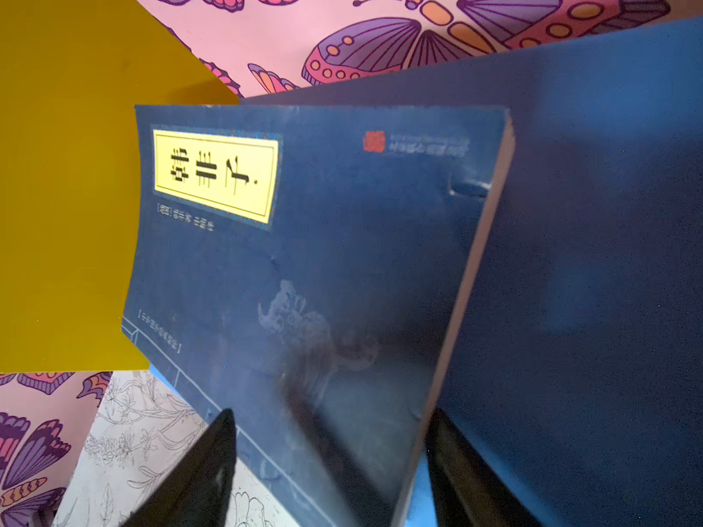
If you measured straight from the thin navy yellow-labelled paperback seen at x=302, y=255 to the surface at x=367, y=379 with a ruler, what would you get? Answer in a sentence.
Between the thin navy yellow-labelled paperback seen at x=302, y=255 and the surface at x=367, y=379, the distance is 4.5 cm.
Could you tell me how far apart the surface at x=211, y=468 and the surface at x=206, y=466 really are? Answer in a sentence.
Taking depth into account, the surface at x=211, y=468 and the surface at x=206, y=466 are 0.4 cm apart.
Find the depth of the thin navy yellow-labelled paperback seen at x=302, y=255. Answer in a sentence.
Looking through the camera, the thin navy yellow-labelled paperback seen at x=302, y=255 is about 10.7 cm away.
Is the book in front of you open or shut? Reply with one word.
Shut
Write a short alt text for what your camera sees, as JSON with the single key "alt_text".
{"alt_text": "A navy book with a yellow title label near a robot gripper, with yellow and blue surfaces and a pink butterfly pattern behind it"}
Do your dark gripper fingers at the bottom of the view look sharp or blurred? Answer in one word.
Blurred
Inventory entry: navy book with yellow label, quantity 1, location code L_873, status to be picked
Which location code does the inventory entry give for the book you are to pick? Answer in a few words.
Location code L_873
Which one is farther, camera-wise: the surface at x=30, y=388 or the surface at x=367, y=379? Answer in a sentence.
From the camera's viewpoint, the farther of the surface at x=30, y=388 and the surface at x=367, y=379 is the surface at x=30, y=388.
